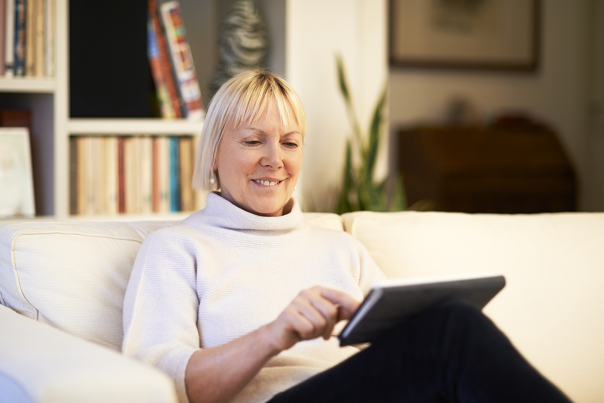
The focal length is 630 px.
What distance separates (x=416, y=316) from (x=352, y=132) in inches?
72.0

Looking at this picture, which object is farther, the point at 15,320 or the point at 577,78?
the point at 577,78

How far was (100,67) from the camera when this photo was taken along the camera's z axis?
7.37 ft

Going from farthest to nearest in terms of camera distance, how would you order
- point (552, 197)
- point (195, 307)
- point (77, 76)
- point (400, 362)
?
point (552, 197)
point (77, 76)
point (195, 307)
point (400, 362)

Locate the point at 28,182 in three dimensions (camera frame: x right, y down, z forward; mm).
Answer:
(-949, -66, 2192)

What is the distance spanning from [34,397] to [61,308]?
0.49 m

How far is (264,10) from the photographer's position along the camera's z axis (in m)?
2.71

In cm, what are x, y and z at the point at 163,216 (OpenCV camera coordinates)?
(-52, 5, 236)

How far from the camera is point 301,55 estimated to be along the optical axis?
8.54 feet

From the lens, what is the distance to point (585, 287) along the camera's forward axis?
1.52 metres

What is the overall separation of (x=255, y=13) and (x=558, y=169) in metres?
2.65

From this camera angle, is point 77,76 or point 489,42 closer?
point 77,76

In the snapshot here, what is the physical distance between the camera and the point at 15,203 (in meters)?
2.18

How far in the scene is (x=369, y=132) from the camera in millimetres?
2715

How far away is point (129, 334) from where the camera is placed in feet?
3.51

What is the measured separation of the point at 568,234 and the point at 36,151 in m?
1.80

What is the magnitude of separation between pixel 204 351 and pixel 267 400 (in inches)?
5.9

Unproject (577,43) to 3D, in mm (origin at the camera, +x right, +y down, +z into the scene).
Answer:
(2193, -1261, 5029)

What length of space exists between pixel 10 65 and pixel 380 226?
1418 millimetres

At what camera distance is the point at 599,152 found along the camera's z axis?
16.6 feet

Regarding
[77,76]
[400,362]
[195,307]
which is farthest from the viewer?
[77,76]

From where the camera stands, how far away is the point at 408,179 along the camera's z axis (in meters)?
4.30

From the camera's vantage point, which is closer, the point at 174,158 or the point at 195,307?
the point at 195,307
